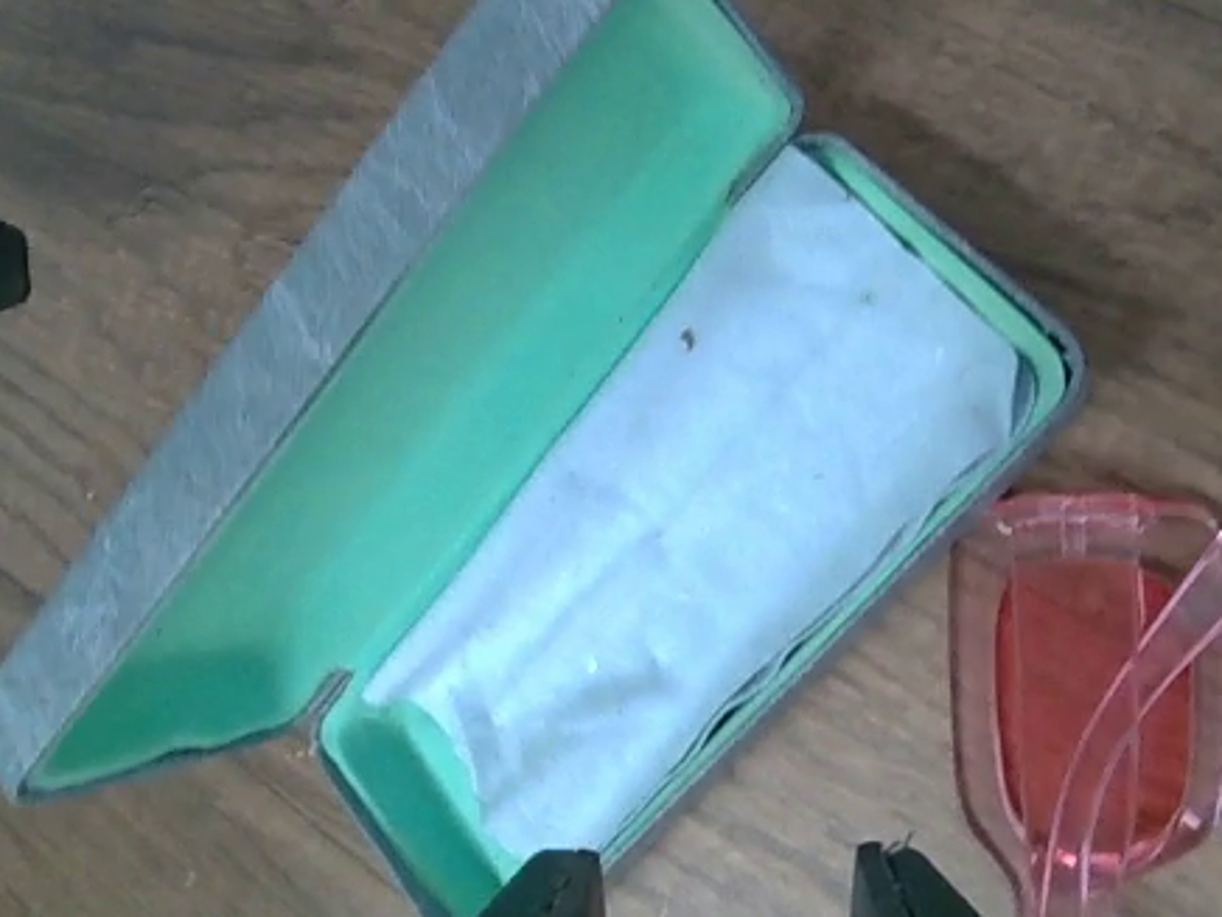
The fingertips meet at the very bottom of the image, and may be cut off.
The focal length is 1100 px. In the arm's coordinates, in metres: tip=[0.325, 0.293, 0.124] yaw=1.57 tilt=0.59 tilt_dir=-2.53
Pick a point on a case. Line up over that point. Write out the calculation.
Case: at (547, 186)
Spot straight below the gripper: (939, 725)
Gap right in the image ≈ -0.042 m
Gap up in the image ≈ 0.082 m
Image right, in the arm's axes = (cos(yaw), sin(yaw)) = (cos(1.57), sin(1.57)) = (0.001, 1.000)
Image up, in the arm's axes = (-sin(yaw), cos(yaw)) = (-1.000, 0.001)
Move = gap right × image right + gap up × image up = -0.042 × (0.001, 1.000) + 0.082 × (-1.000, 0.001) = (-0.082, -0.042) m
Goal = tip + move = (0.325, 0.293) + (-0.082, -0.042) = (0.243, 0.251) m
Distance to move = √((-0.082)² + (-0.042)²) = 0.092 m
Lined up before the move (within 0.02 m)? 0.092 ≥ 0.02, so no
